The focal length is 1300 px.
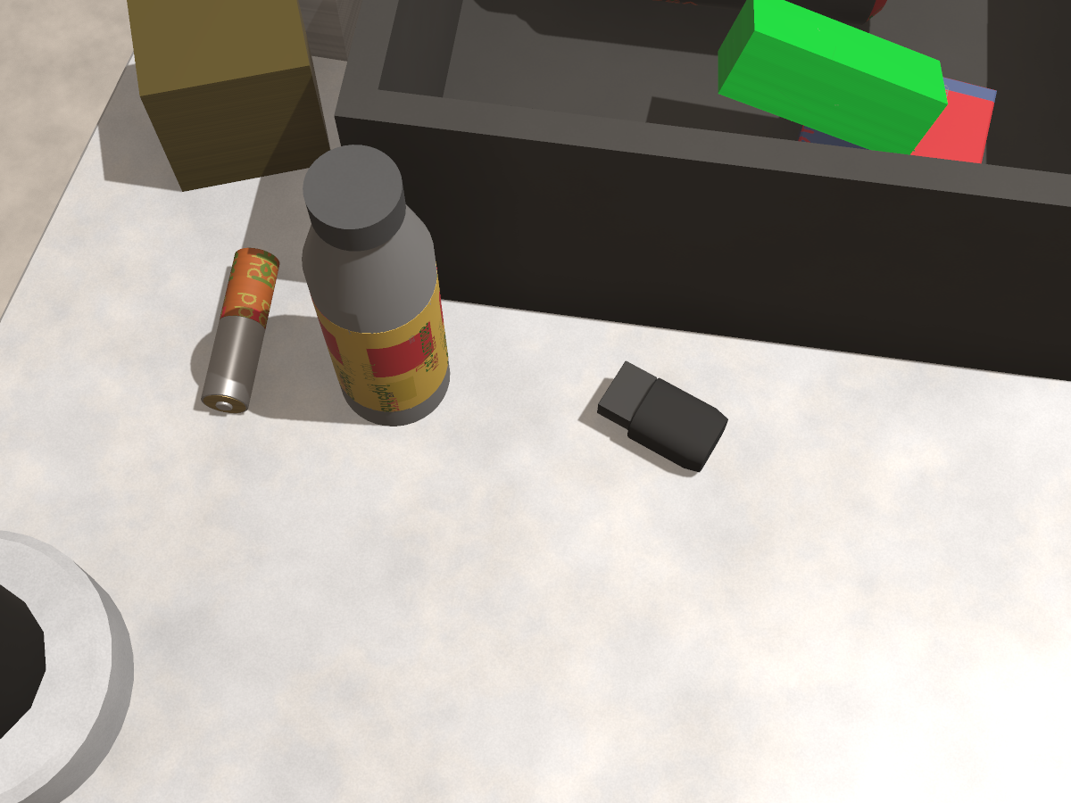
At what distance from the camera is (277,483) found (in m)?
0.502

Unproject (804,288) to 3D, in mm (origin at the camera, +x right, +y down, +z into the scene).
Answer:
(100, -42, 484)

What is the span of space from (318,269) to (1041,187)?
0.232m

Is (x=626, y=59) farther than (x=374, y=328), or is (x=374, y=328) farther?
(x=626, y=59)

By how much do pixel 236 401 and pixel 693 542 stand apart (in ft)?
0.597

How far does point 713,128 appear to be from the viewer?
56.4 cm

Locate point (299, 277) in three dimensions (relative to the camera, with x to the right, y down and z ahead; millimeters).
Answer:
(-97, -51, 537)

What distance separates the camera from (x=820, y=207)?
0.433m

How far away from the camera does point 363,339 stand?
1.444 ft

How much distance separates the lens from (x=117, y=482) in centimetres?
50.1

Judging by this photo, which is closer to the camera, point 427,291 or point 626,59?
point 427,291

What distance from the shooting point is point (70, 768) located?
1.428 ft

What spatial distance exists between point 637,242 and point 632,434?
0.076 m

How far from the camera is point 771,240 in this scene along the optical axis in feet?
1.497

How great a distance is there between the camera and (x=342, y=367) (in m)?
0.473

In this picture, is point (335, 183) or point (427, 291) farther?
point (427, 291)

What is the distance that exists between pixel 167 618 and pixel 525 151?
0.216m
